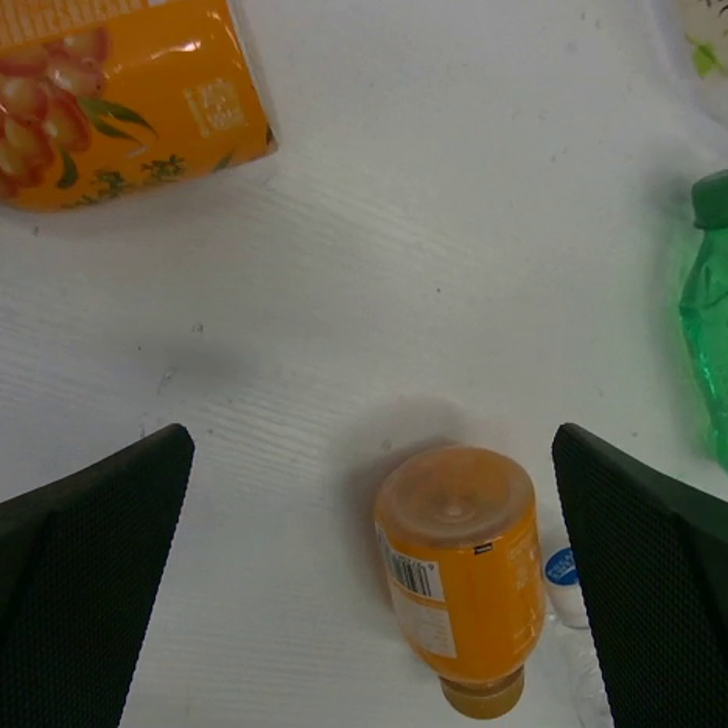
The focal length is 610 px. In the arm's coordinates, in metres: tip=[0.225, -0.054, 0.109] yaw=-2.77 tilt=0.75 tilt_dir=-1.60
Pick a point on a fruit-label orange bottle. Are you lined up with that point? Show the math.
Fruit-label orange bottle: at (77, 83)
Where the gripper would land if it went straight down: (288, 390)
Gap right in the picture ≈ -0.061 m
Gap up in the picture ≈ 0.091 m
Picture right, in the arm's axes = (cos(yaw), sin(yaw)) = (cos(-2.77), sin(-2.77)) = (-0.932, -0.363)
Picture up, in the arm's axes = (-sin(yaw), cos(yaw)) = (0.363, -0.932)
Move = gap right * picture right + gap up * picture up = -0.061 * (-0.932, -0.363) + 0.091 * (0.363, -0.932) = (0.090, -0.063) m
Goal = tip + move = (0.225, -0.054) + (0.090, -0.063) = (0.315, -0.117) m
Length of the move = sqrt(0.090^2 + (-0.063)^2) = 0.110 m
Lined up (within 0.02 m)? 0.110 >= 0.02, so no
